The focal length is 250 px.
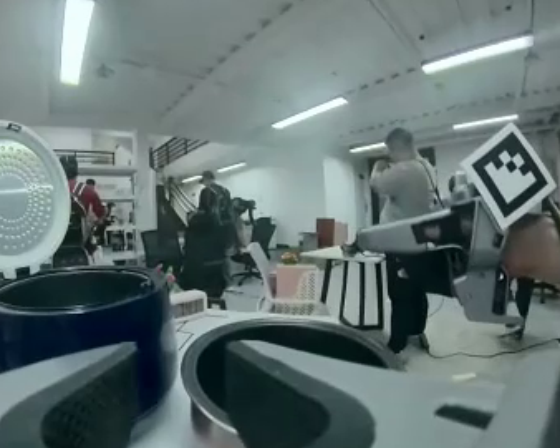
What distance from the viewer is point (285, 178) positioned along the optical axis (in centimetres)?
539.4

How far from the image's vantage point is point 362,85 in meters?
3.47

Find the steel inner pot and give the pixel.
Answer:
(348, 336)

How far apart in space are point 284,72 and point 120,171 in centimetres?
264.3

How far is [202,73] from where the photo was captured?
2705 mm

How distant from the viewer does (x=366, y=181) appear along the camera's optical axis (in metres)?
6.34

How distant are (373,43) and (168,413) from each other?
11.093ft

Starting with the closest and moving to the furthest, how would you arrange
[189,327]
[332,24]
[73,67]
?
[189,327] → [73,67] → [332,24]

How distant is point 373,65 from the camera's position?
9.714ft

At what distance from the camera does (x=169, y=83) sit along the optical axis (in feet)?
8.94

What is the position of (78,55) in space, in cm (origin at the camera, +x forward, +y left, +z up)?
(136.5, 152.2, 146.3)

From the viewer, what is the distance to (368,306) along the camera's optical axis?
2.81 meters

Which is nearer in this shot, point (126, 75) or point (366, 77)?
point (126, 75)

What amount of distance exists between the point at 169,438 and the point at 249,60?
10.423 ft

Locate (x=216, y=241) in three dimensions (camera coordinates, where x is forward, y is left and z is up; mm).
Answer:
(2289, 582, -165)

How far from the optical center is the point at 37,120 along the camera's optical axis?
2341mm

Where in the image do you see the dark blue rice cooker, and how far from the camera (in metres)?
(68, 321), 0.177 metres

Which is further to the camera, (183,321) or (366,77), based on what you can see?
(366,77)

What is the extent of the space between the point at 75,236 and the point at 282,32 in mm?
2713
